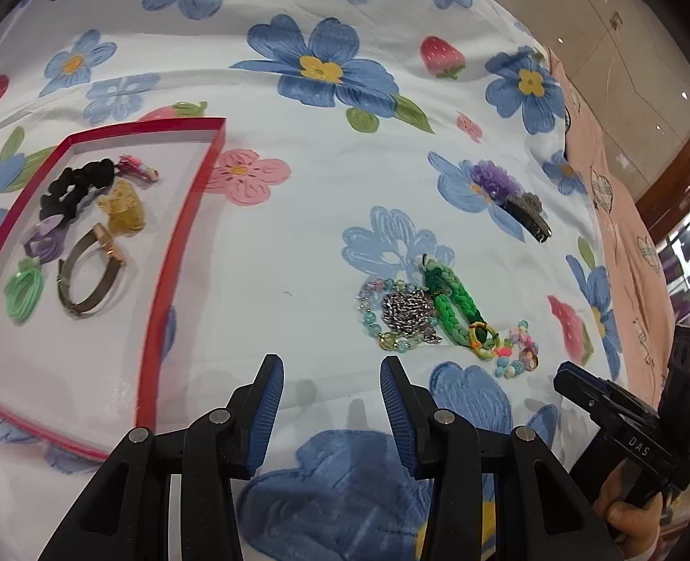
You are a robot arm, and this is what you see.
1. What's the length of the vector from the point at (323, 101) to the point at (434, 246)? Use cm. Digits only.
24.8
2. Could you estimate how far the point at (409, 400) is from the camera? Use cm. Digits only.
8.6
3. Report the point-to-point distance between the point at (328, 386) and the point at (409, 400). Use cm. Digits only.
7.8
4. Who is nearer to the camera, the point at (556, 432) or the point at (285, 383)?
point at (285, 383)
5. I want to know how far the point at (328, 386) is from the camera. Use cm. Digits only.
15.5
